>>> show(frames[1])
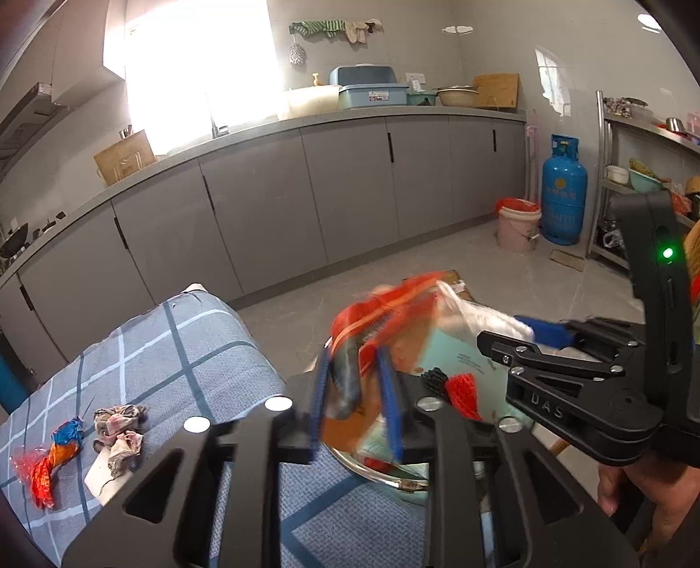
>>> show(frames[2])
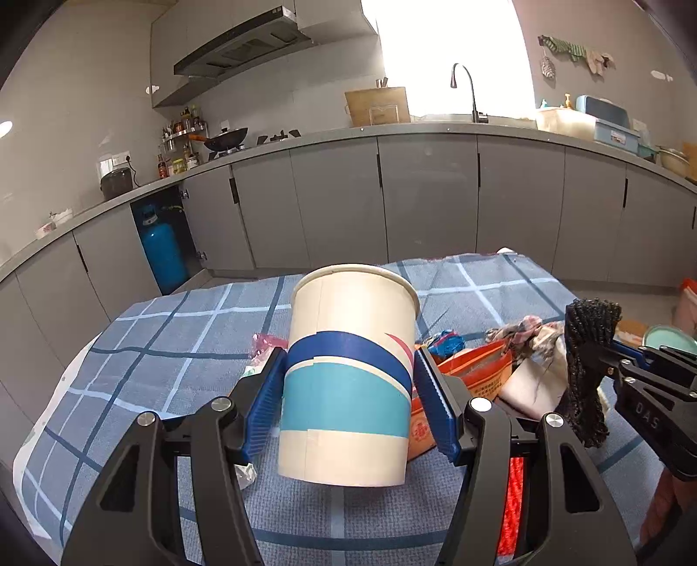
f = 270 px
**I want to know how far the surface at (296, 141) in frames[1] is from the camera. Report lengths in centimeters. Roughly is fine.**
96

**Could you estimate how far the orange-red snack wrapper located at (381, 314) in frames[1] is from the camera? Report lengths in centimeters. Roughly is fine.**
14

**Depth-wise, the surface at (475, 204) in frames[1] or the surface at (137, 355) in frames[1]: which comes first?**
surface at (137, 355) in frames[1]

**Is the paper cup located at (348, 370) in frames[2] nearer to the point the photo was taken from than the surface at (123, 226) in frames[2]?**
Yes

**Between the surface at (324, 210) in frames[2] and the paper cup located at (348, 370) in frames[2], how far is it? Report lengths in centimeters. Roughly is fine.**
124

